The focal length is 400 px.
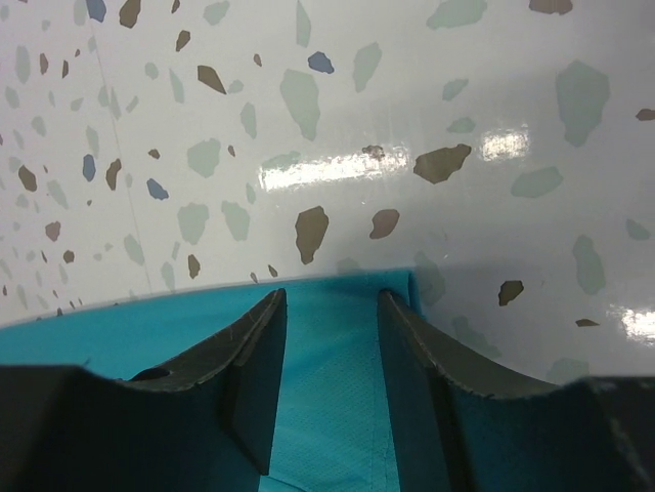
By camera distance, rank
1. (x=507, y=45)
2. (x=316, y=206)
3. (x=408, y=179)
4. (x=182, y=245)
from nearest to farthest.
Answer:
(x=507, y=45) → (x=408, y=179) → (x=316, y=206) → (x=182, y=245)

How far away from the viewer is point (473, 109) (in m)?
0.123

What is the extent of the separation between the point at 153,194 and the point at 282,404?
12.2cm

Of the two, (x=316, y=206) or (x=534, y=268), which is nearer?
(x=534, y=268)

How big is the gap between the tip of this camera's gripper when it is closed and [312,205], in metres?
0.038

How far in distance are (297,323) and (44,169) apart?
19.8 centimetres

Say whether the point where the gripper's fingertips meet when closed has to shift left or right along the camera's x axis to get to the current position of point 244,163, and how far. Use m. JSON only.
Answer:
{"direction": "left", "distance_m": 0.038}

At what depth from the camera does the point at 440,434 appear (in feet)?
0.217

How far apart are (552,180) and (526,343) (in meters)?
0.053

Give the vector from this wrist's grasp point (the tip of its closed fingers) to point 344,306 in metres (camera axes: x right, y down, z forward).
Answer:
(0.005, 0.004, 0.011)

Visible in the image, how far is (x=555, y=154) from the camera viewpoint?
116 millimetres

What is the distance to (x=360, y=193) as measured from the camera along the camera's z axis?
148 mm

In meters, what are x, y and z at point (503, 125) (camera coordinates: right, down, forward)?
(0.050, -0.038, 0.121)

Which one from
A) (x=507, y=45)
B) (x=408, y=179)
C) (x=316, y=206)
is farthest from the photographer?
(x=316, y=206)

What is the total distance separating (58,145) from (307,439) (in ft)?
0.712

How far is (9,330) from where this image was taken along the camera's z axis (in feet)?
1.040

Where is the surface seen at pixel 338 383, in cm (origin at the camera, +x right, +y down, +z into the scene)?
(0.1, 5.5, 16.9)

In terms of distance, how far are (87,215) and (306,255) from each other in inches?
6.05

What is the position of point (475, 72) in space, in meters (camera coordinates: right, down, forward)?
(0.042, -0.054, 0.121)

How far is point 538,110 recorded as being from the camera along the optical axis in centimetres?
11.5

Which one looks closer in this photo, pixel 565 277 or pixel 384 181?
pixel 565 277

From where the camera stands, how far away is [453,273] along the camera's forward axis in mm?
138

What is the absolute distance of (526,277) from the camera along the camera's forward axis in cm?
12.7

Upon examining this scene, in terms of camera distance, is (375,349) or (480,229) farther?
(375,349)

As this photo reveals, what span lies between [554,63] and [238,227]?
13.2 centimetres

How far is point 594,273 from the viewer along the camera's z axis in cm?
11.8

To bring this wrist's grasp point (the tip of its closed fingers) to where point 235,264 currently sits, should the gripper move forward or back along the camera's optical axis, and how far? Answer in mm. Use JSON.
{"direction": "forward", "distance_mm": 38}
